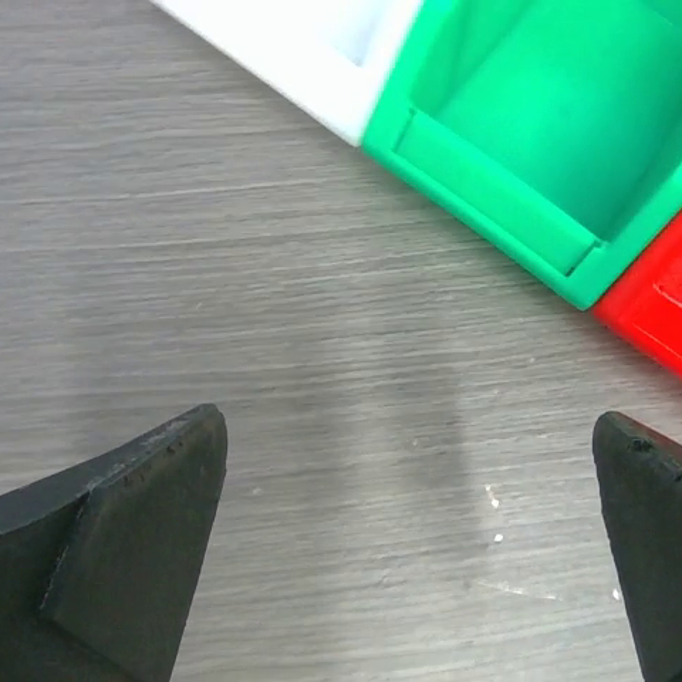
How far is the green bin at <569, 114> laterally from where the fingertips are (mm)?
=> Right by 77 mm
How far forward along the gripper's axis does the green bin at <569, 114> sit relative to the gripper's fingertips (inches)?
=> 7.7 in
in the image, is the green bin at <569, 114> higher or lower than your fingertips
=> Higher
